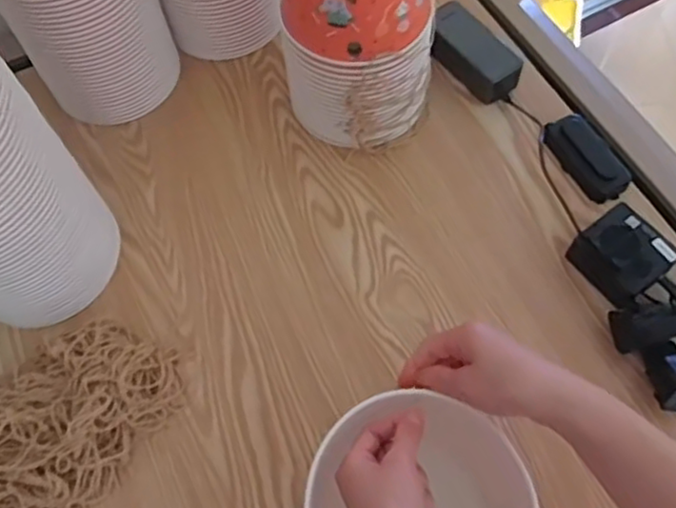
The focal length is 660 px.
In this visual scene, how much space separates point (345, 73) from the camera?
657 millimetres

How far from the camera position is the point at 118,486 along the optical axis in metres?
0.645

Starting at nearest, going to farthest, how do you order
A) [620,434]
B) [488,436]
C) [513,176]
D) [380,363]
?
[620,434] < [488,436] < [380,363] < [513,176]

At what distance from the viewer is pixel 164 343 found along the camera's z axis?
0.697 m

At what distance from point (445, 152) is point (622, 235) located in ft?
0.701

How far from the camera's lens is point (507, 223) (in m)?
0.738

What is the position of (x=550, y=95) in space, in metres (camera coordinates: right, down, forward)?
(0.260, -0.195, 0.804)

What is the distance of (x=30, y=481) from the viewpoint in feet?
2.011

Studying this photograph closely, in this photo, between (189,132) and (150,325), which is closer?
(150,325)

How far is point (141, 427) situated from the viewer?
2.122ft

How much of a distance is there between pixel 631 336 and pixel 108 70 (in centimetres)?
60.8

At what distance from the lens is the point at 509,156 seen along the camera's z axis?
77.0 centimetres

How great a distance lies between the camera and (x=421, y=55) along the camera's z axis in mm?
697

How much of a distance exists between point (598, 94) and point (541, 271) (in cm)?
24.9

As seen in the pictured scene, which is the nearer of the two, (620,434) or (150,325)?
(620,434)

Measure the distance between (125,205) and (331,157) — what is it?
0.247m

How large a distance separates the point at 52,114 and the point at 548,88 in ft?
2.039

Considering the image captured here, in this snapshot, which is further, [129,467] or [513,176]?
[513,176]

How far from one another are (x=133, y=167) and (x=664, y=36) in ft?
5.413

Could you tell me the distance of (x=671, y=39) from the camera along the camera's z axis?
183.7 centimetres

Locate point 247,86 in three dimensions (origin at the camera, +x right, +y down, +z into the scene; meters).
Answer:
(-0.117, -0.216, 0.828)

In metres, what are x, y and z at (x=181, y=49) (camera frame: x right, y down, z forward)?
(-0.204, -0.268, 0.831)

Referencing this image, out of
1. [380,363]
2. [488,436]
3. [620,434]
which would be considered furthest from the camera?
[380,363]
